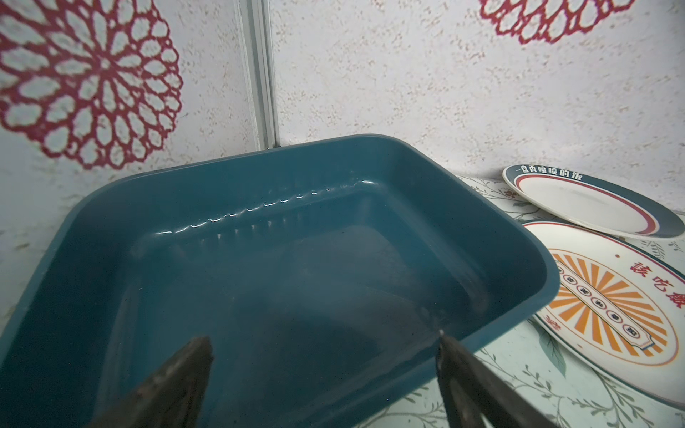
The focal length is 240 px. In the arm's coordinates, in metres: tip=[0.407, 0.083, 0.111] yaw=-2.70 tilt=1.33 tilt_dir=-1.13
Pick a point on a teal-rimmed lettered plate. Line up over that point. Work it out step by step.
Teal-rimmed lettered plate: at (588, 201)
Where the gripper would land: (319, 416)
Offset right in the picture ≈ 0.376 m
Offset up in the picture ≈ 0.219 m
Picture right, in the arm's axes = (cos(yaw), sin(yaw)) = (cos(-2.70), sin(-2.70)) = (-0.904, -0.427)
Picture up, in the arm's axes = (-sin(yaw), cos(yaw)) = (0.427, -0.904)
Move = offset right × picture right + offset up × picture up = 0.376 × (-0.904, -0.427) + 0.219 × (0.427, -0.904) = (-0.246, -0.359) m
Goal = tip + move = (0.407, 0.083) + (-0.246, -0.359) = (0.161, -0.276) m
Length of the move = √((-0.246)² + (-0.359)²) = 0.435 m
Lined up to begin with (within 0.02 m)? 0.435 ≥ 0.02, so no
